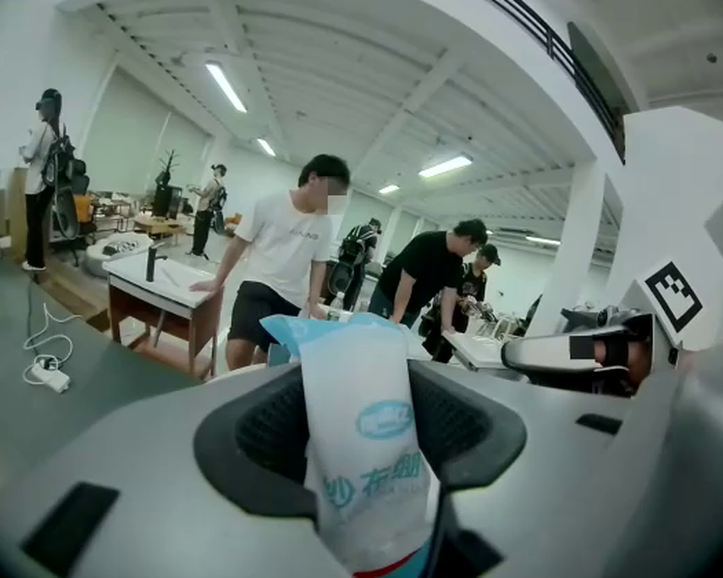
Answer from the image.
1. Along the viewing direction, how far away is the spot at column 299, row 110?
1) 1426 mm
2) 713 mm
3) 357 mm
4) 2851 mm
4
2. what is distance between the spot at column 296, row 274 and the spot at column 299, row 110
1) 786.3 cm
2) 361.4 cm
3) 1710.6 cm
2
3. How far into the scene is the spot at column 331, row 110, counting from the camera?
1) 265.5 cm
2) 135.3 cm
1
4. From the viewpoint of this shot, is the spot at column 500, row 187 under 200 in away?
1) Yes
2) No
1
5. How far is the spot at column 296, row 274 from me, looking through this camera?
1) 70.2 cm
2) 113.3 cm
2
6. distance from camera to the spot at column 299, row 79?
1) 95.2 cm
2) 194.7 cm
2
